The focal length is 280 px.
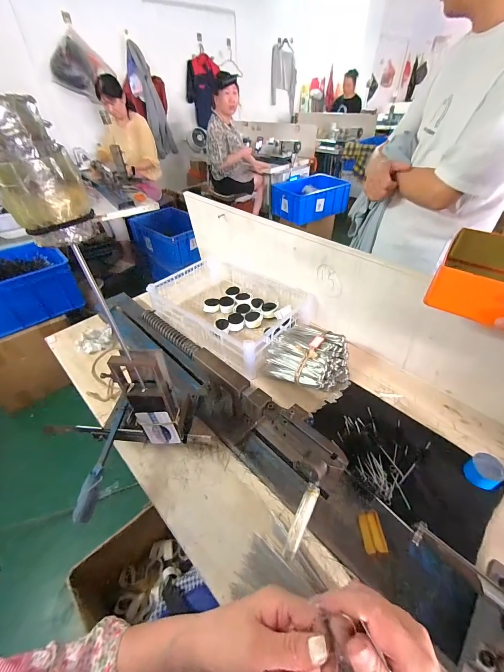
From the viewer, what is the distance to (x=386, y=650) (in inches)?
7.62

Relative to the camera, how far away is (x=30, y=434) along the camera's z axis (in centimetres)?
133.1

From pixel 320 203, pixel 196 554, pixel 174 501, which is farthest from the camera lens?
pixel 320 203

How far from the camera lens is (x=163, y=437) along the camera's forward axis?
490 mm

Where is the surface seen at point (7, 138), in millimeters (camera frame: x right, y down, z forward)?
(-178, -144, 205)

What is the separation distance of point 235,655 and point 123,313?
77.4 centimetres

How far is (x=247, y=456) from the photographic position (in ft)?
1.725

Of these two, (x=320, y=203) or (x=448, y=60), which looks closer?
(x=448, y=60)

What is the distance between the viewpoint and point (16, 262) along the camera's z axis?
1293 millimetres

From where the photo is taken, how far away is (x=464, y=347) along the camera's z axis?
56.9cm

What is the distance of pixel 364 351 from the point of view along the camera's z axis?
73.9 centimetres

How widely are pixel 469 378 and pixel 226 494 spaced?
1.800ft

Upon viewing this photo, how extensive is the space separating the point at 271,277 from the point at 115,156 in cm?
160.4

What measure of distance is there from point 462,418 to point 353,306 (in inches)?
13.14

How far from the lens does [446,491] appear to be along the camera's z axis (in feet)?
1.593

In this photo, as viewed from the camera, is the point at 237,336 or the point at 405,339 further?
the point at 237,336

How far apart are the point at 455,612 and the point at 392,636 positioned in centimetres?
25.9

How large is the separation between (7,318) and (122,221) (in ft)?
4.022

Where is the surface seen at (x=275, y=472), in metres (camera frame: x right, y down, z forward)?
(0.042, 0.240, 0.497)

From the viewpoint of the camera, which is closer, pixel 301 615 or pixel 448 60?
pixel 301 615

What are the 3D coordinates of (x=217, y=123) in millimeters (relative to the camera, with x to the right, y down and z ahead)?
(-235, -1438, 1909)

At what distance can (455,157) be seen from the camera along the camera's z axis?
24.59 inches

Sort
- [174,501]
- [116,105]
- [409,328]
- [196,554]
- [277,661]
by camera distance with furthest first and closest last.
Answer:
[116,105], [409,328], [174,501], [196,554], [277,661]
